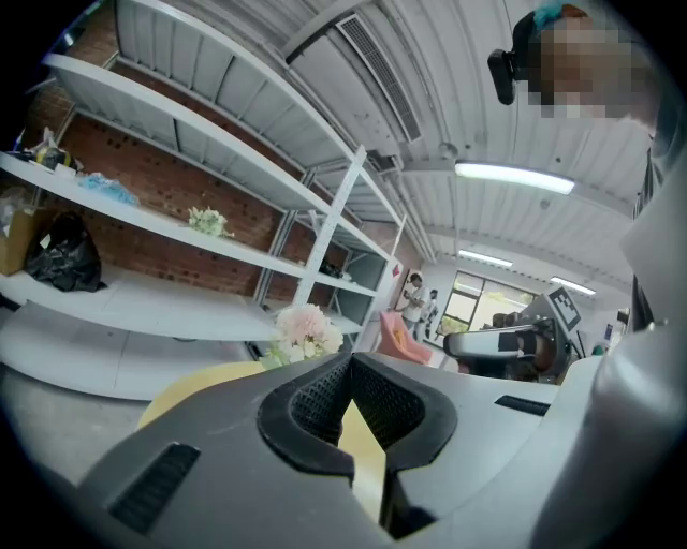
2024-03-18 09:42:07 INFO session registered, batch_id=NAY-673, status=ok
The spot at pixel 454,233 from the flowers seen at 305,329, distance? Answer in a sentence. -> Measured in 3D, the distance from the spot at pixel 454,233 to the flowers seen at 305,329 is 3.87 metres.
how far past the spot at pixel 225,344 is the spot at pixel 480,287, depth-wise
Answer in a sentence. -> Along the optical axis, the spot at pixel 480,287 is offset behind the spot at pixel 225,344 by 3.21 metres.
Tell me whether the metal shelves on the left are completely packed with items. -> No, the shelves are mostly empty.
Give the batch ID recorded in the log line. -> The batch ID is NAY-673.
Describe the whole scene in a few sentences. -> A gripper with dark textured jaws fills the bottom of a wide, fisheye view of an indoor workspace. White metal shelves stand against a brick wall on the left, holding a few items such as a black plastic bag and a bunch of pale flowers. People and a bright window are visible in the background, under a white ceiling with long lights, and another person is at the upper right with a blurred face.
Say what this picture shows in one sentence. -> It shows a fisheye view over a gripper's jaws toward pale pink flowers, white shelving along a brick wall, and a room with people in the background.
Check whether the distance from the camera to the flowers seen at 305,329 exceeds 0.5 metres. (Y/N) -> N
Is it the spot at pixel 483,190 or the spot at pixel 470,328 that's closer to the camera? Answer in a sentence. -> Comparing the spot at pixel 483,190 with the spot at pixel 470,328, the nearer to the camera is the spot at pixel 483,190.
